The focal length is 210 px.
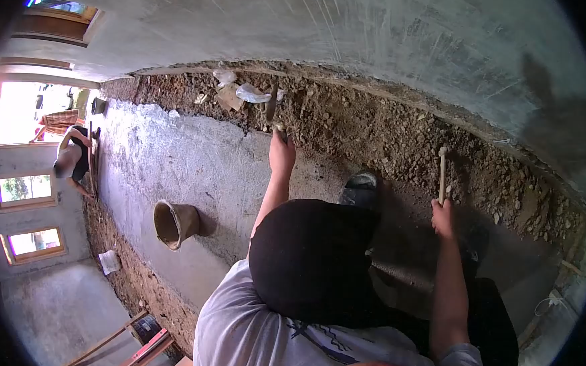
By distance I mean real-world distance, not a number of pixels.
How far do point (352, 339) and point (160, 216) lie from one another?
964mm

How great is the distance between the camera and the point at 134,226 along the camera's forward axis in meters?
1.276

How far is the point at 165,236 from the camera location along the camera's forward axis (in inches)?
34.93

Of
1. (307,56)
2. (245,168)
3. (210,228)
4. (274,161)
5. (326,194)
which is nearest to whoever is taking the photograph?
(307,56)

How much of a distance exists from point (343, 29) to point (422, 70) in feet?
0.664

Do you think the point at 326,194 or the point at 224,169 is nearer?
the point at 326,194

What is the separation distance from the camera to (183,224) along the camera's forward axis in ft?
2.691

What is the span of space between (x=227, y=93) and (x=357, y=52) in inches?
25.68

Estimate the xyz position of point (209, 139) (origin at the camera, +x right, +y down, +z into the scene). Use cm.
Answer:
(-39.8, -20.6, 91.0)

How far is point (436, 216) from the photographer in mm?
497

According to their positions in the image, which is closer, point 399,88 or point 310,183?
point 399,88

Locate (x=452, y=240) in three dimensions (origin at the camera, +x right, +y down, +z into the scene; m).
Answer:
(0.428, 0.157, 0.415)

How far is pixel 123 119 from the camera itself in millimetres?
1293

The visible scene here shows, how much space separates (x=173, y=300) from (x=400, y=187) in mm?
1627

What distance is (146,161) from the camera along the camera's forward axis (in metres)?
1.137

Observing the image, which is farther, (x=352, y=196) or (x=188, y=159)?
(x=188, y=159)

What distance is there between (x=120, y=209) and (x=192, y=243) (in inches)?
42.63

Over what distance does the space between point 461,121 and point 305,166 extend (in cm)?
59.4

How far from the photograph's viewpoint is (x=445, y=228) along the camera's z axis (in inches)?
17.82

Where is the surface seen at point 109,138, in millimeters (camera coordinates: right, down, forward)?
(-1902, -451, 1455)

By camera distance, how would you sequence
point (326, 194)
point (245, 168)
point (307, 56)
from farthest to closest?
point (245, 168) → point (326, 194) → point (307, 56)

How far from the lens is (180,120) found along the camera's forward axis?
0.980 meters

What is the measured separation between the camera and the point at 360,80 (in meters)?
0.586
